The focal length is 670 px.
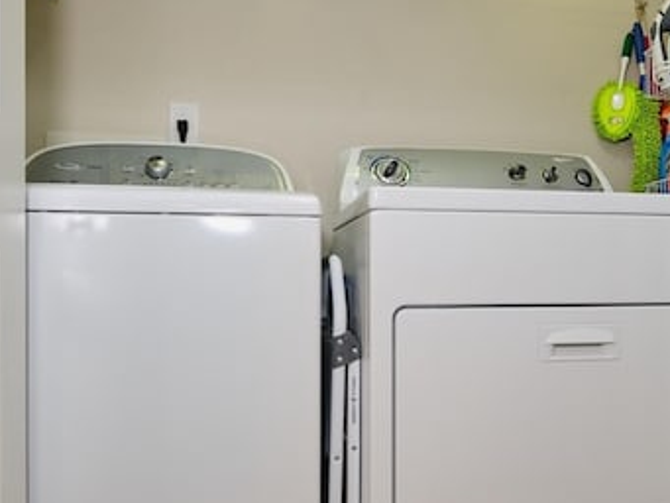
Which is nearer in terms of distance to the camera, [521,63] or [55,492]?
[55,492]

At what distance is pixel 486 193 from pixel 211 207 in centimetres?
45

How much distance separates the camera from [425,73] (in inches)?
72.4

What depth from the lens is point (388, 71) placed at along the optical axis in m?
1.83

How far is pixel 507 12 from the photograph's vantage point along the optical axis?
186 cm

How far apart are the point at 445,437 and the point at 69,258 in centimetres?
66

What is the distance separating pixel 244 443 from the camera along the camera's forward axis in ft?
3.61

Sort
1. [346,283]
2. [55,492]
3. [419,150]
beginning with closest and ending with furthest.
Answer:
1. [55,492]
2. [346,283]
3. [419,150]

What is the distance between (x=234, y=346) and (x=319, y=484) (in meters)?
0.28

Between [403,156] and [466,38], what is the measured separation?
465 mm

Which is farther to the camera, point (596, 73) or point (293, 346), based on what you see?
point (596, 73)

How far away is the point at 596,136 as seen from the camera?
189cm

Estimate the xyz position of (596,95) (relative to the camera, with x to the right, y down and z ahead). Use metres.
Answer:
(0.75, -0.45, 1.88)

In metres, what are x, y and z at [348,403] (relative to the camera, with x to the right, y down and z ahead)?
(0.03, 0.26, 1.14)

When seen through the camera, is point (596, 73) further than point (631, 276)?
Yes

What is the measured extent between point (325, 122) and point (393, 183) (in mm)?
325

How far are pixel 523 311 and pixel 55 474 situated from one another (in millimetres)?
787

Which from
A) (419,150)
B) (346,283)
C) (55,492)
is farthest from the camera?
(419,150)

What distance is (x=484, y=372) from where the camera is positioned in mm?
1084

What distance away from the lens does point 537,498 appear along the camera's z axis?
3.55ft

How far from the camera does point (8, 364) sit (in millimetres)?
977

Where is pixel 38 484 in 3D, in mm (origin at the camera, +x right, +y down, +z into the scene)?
(-454, 360, 1063)

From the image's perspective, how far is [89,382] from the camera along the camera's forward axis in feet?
3.55
